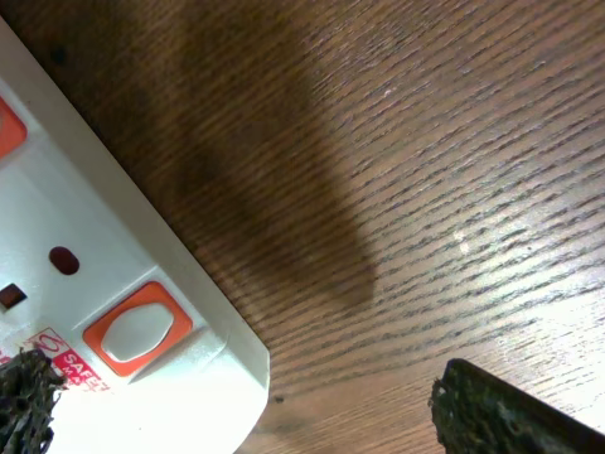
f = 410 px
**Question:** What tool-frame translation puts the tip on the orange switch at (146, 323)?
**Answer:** 0.9 inches left / 0.5 inches up / 0.1 inches forward

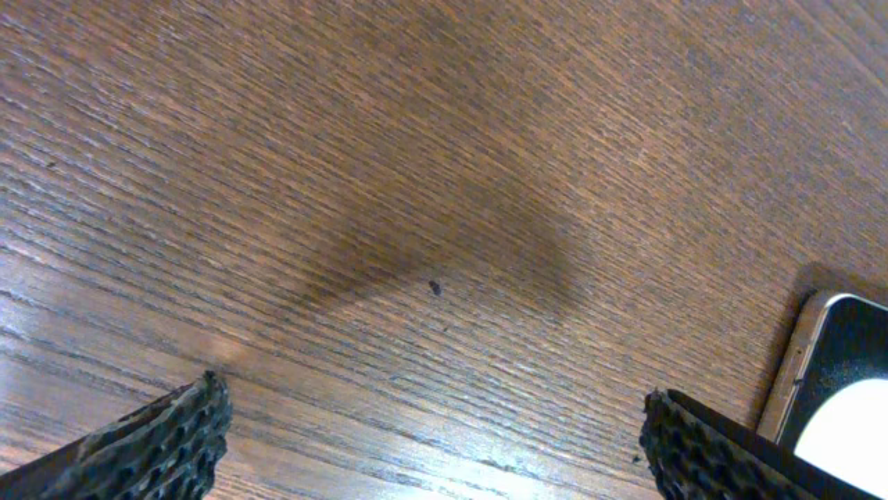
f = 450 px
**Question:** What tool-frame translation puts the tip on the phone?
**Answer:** 4.5 inches right / 1.2 inches down / 1.1 inches forward

